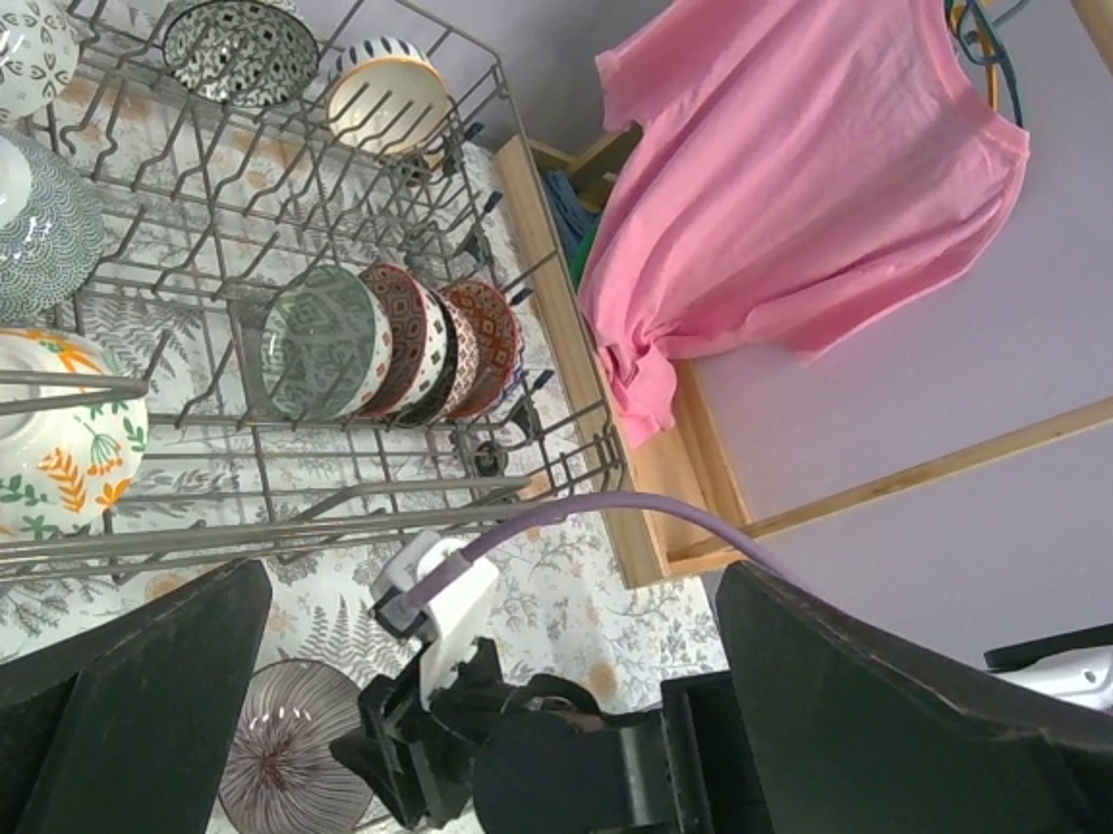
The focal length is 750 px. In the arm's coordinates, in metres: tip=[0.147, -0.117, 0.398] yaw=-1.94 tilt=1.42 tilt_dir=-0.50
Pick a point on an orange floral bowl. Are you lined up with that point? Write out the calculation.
Orange floral bowl: pixel (16, 473)
Going straight down, the gripper lands at: (21, 761)
Error right in the picture ≈ -0.057 m
Error up in the picture ≈ 0.115 m
Picture right, in the arm's axes = (cos(yaw), sin(yaw)) = (cos(-1.94), sin(-1.94)) = (-0.361, -0.933)
Picture up, in the arm's axes = (-sin(yaw), cos(yaw)) = (0.933, -0.361)
Move = error right · picture right + error up · picture up = -0.057 · (-0.361, -0.933) + 0.115 · (0.933, -0.361) = (0.128, 0.012) m
Target = tip + move = (0.147, -0.117) + (0.128, 0.012) = (0.275, -0.105) m
Distance to move = √(0.128² + 0.012²) = 0.129 m
Lined up (within 0.02 m)? 0.129 ≥ 0.02, so no
